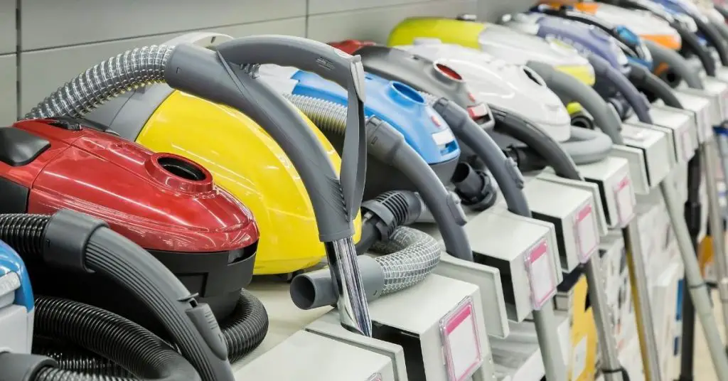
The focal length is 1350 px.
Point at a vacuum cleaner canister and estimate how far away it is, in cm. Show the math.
Pixel: (230, 165)
Opposite edges: (134, 90), (357, 239)
Apparent size = √((357 − 134)² + (239 − 90)²) = 268 px
True size ≈ 33.0 cm
Depth = focal length × true size / apparent size = 1350 × 33.0 / 268 = 166.2 cm
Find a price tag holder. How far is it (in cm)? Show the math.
Pixel: (540, 274)
Opposite edges: (539, 242), (540, 309)
Apparent size = √((540 − 539)² + (309 − 242)²) = 67 px
True size ≈ 9.6 cm
Depth = focal length × true size / apparent size = 1350 × 9.6 / 67 = 193.4 cm
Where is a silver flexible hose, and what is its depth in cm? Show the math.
Pixel: (104, 82)
Opposite edges: (26, 118), (173, 50)
Apparent size = √((173 − 26)² + (118 − 50)²) = 162 px
True size ≈ 19.3 cm
Depth = focal length × true size / apparent size = 1350 × 19.3 / 162 = 160.8 cm
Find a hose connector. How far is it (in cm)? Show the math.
Pixel: (392, 211)
Opposite edges: (367, 220), (421, 202)
Apparent size = √((421 − 367)² + (220 − 202)²) = 57 px
True size ≈ 7.8 cm
Depth = focal length × true size / apparent size = 1350 × 7.8 / 57 = 184.7 cm
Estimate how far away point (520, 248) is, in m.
1.891
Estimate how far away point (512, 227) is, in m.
1.979
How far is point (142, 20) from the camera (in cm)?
205.8
